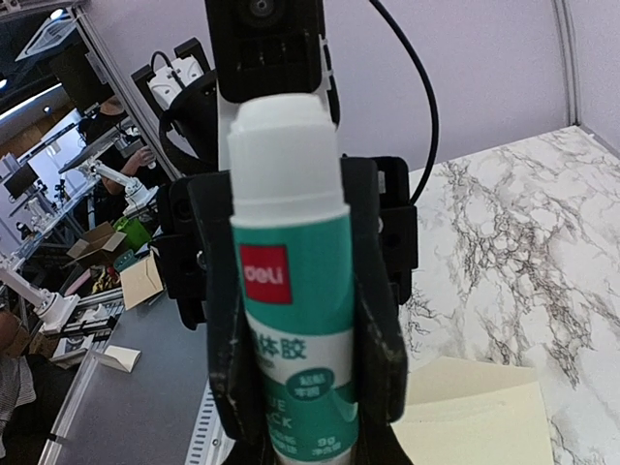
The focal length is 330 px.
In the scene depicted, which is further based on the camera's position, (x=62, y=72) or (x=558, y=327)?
(x=62, y=72)

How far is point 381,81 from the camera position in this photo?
660mm

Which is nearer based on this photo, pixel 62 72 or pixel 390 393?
pixel 390 393

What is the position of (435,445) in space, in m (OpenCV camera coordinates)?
(0.144, 0.232, 0.290)

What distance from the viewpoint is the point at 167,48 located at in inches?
25.03

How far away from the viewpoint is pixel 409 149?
751 millimetres

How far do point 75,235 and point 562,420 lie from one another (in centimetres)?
392.1

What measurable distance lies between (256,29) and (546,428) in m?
0.412

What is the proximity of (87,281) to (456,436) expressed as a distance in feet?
9.257

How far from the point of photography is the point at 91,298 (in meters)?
0.879

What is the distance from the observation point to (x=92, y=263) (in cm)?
253.4

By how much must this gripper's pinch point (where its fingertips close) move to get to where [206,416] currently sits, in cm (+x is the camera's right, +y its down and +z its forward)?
(-14.6, 23.0, 34.7)

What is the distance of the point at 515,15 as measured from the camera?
0.517m

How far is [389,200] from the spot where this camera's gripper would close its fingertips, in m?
0.081

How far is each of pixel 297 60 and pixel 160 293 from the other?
2.556 ft

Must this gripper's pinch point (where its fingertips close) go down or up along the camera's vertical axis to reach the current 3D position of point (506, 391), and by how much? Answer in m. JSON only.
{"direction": "down", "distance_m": 0.129}

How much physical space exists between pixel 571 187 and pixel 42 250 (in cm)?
383.6

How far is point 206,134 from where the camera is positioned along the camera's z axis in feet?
0.599

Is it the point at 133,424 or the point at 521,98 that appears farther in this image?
the point at 521,98

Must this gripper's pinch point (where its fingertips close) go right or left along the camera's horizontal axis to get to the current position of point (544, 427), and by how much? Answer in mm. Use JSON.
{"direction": "right", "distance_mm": 254}

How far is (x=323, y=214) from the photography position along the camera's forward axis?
49 millimetres

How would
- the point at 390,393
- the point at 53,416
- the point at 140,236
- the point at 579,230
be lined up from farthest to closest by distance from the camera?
the point at 140,236
the point at 53,416
the point at 579,230
the point at 390,393

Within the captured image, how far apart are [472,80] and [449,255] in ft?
1.386

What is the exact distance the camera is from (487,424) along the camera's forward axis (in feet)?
0.918

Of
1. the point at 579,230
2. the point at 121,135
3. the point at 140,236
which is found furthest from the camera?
the point at 140,236

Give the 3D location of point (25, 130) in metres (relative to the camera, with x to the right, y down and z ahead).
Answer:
(-3.648, -1.323, 3.223)

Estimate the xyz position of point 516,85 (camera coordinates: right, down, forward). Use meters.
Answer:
(0.497, -0.335, 0.614)
